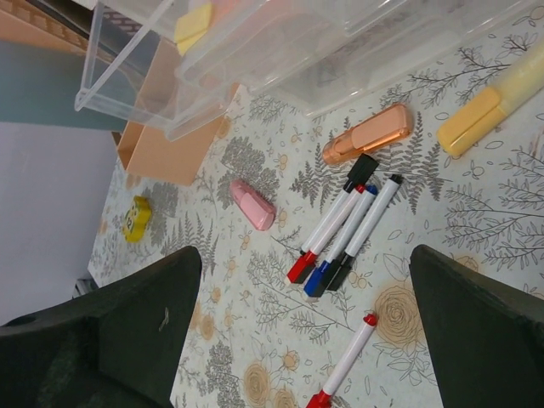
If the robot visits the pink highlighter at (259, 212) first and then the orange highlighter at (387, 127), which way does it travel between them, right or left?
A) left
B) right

B)

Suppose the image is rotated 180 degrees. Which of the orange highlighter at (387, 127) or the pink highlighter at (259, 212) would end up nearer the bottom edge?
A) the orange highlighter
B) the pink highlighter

A)

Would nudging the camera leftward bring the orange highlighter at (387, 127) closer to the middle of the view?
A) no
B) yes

A)

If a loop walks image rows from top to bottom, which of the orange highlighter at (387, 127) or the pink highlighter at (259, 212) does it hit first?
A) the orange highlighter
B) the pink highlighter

A)

